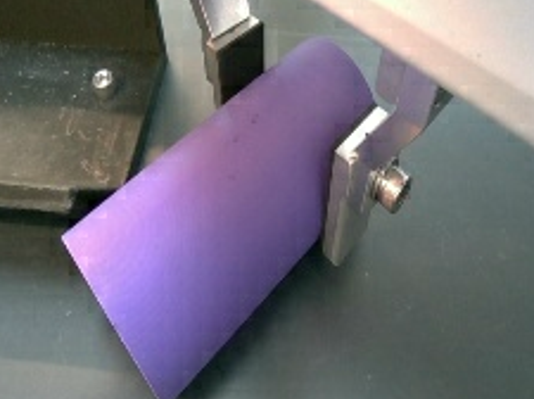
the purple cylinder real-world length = 97 millimetres.
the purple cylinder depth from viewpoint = 110 millimetres.
